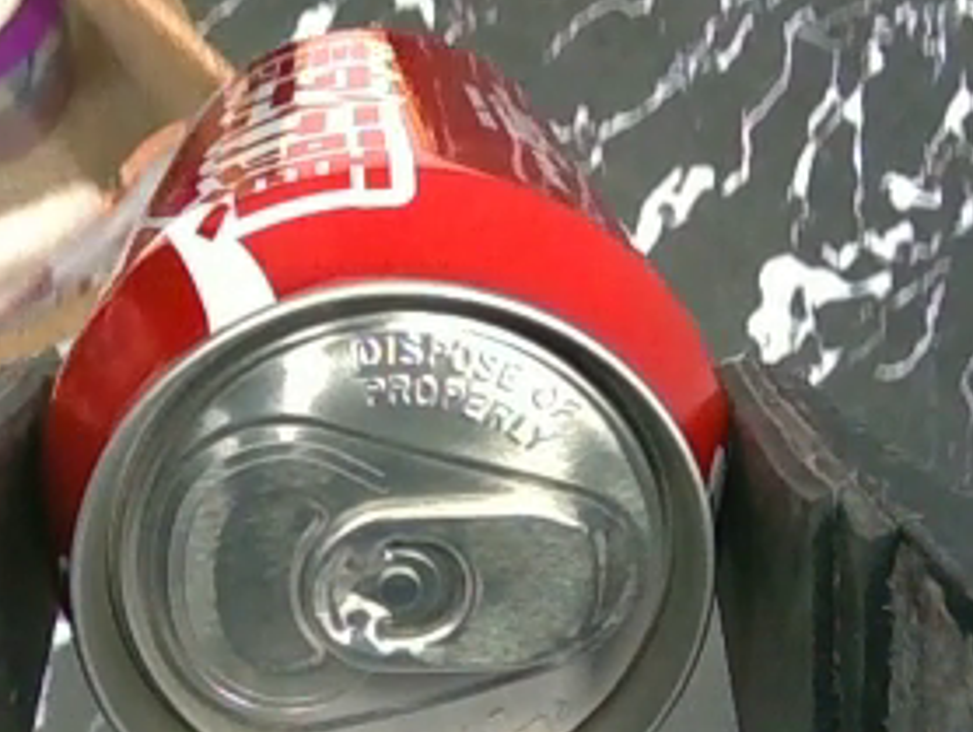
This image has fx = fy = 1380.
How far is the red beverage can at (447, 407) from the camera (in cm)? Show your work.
True size ≈ 5.9 cm
Edge pixels: (89, 677), (646, 259)
Apparent size = sqrt((646 - 89)^2 + (677 - 259)^2) = 696 px
Distance = focal length * true size / apparent size = 1380 * 5.9 / 696 = 11.7 cm
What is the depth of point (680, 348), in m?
0.122
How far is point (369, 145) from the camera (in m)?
0.125
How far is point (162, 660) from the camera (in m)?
0.113
